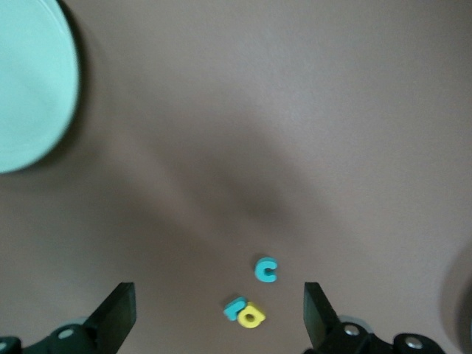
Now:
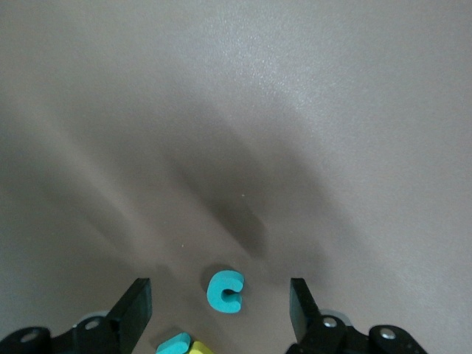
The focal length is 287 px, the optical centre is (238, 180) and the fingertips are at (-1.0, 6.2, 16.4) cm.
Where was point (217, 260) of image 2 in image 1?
[259, 251]
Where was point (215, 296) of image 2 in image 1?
[260, 273]
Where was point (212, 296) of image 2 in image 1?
[258, 272]
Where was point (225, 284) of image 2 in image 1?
[266, 265]
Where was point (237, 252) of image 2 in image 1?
[271, 245]
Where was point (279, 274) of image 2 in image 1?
[299, 258]
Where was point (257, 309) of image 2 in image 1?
[286, 279]
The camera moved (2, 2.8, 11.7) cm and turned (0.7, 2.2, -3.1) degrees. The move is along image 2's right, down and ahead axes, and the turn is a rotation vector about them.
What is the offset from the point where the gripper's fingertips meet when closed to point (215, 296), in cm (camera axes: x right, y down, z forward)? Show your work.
In image 1: (260, 273)
Lens distortion: small
With the camera's turn undone = (260, 273) rotated by (-0.7, -2.2, 3.1) degrees = (244, 277)
Parallax in x = 244 - 215 = 29 px
Pixels from centre = 244 - 238 = 6 px
Depth = (focal length * move right - pixels from centre * move ahead) / parallax = (287 * 2 - 6 * 11.7) / 29 = (574 - 70.2) / 29 = 503.8 / 29 = 17.4 cm
Right of the camera = (x - centre x) * depth / focal length = (215 - 238) * 17.4 / 287 = -1.4 cm
Down from the camera = (y - centre y) * depth / focal length = (296 - 180) * 17.4 / 287 = 7.0 cm
Offset = (right, down, depth) - fingertips = (-1.4, 7.0, 17.4) - (-1.0, 6.2, 16.4) = (-0.4, 0.8, 1.0) cm
Between the fingers? maybe
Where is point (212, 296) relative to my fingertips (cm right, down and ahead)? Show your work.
In image 1: (258, 272)
Lens distortion: small
With the camera's turn undone = (258, 272) rotated by (-0.7, -2.2, 3.1) degrees = (242, 276)
Parallax in x = 242 - 212 = 30 px
Pixels from centre = 242 - 238 = 4 px
Depth = (focal length * move right - pixels from centre * move ahead) / parallax = (287 * 2 - 4 * 11.7) / 30 = (574 - 46.8) / 30 = 527.2 / 30 = 17.6 cm
Right of the camera = (x - centre x) * depth / focal length = (212 - 238) * 17.6 / 287 = -1.6 cm
Down from the camera = (y - centre y) * depth / focal length = (296 - 180) * 17.6 / 287 = 7.1 cm
Offset = (right, down, depth) - fingertips = (-1.6, 7.1, 17.6) - (-1.0, 6.2, 16.4) = (-0.6, 0.9, 1.2) cm
Between the fingers? maybe
